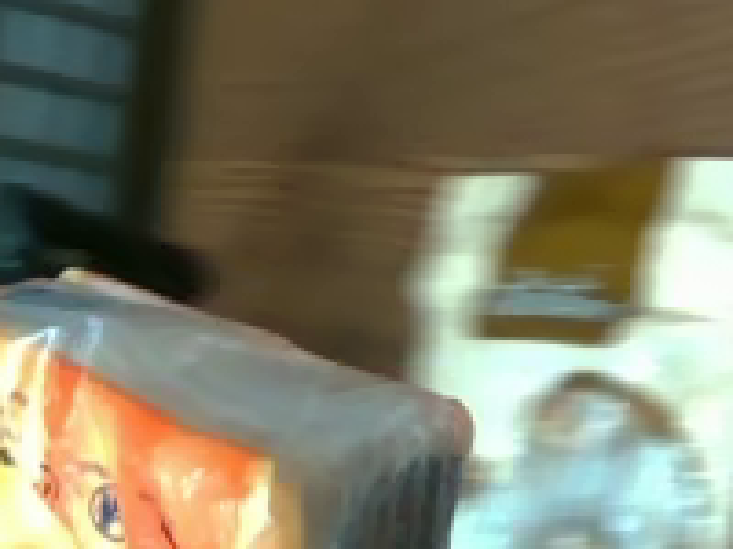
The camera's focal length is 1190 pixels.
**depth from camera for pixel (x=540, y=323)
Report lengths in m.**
0.388

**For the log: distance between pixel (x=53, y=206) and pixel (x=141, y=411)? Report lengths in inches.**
11.4

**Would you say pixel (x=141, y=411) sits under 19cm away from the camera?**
Yes

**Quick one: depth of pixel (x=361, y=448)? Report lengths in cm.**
9.8

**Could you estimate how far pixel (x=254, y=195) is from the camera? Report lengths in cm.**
58.9

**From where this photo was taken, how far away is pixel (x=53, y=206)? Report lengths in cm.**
37.5

